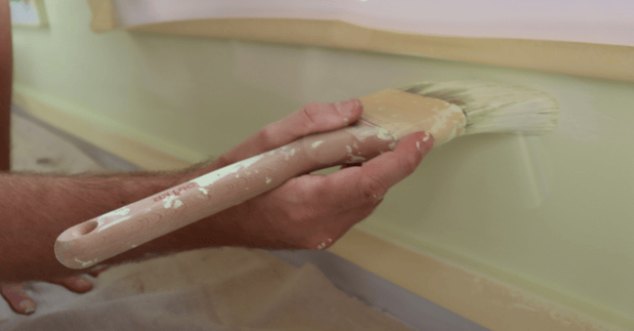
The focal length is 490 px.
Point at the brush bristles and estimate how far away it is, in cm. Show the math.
Pixel: (496, 104)
Opposite edges: (401, 89), (557, 118)
Size in the image = sqrt((557 - 401)**2 + (118 - 89)**2) = 159 px
Physical size ~ 8.0 cm
Depth = focal length * physical size / size in the image = 490 * 8.0 / 159 = 24.7 cm
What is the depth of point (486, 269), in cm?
29.2
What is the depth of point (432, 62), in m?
0.266
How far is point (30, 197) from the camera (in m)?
0.258
